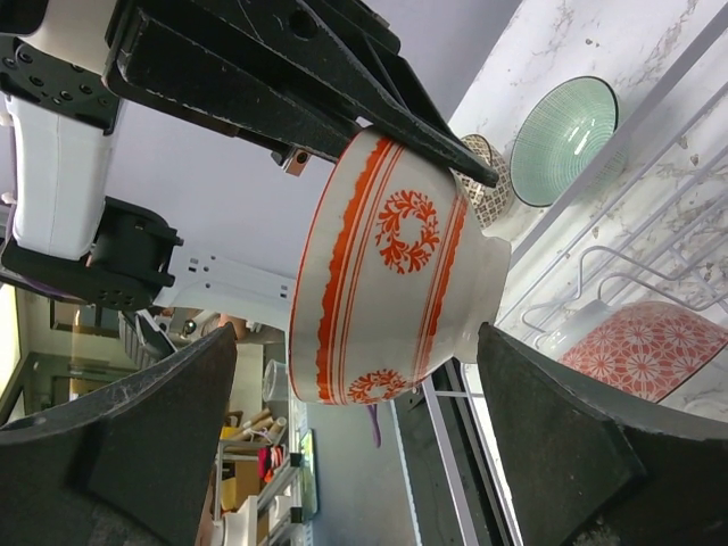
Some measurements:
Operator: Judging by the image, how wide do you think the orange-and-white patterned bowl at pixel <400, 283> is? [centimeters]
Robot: 6.8 centimeters.
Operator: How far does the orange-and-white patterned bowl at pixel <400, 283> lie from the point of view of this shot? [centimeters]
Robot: 13.9 centimeters.
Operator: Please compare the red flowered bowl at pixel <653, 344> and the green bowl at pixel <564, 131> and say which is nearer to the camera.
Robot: The red flowered bowl.
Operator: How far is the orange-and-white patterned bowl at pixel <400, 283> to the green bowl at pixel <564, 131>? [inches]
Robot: 14.0 inches.
